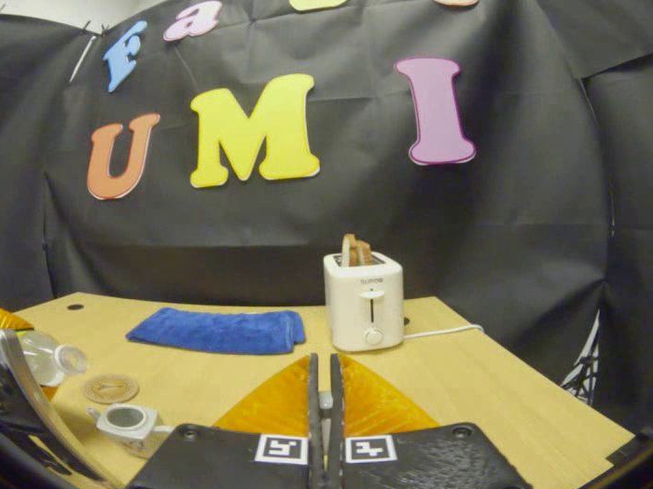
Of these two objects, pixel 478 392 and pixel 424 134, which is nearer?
pixel 478 392

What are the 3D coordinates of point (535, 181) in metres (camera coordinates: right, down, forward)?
(0.505, -0.173, 0.603)

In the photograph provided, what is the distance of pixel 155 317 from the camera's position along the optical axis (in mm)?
649

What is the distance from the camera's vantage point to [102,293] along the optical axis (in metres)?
0.888

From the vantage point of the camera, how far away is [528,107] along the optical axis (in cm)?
57.4

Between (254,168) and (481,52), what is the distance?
0.708m

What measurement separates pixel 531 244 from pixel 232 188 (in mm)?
776

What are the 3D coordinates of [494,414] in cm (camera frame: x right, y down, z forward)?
(19.8, 22.5, 26.5)

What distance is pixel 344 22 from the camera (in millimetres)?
668

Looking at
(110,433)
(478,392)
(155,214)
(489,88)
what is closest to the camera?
(110,433)

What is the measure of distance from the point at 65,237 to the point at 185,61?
2.808 feet

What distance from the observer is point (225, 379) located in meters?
0.412

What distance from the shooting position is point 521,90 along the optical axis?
1.874 ft

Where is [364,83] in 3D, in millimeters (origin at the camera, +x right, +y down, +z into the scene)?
(98, -461, 674)

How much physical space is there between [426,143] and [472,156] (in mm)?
114

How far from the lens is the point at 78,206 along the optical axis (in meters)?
0.843

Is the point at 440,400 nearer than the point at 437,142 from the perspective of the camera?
Yes

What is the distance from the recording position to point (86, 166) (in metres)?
0.832

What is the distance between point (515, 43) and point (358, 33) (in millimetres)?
448

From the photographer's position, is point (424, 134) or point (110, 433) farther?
point (424, 134)

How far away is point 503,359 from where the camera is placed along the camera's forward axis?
394mm

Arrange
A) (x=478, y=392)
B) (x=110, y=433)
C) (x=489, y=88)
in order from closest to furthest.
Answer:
(x=110, y=433) → (x=478, y=392) → (x=489, y=88)
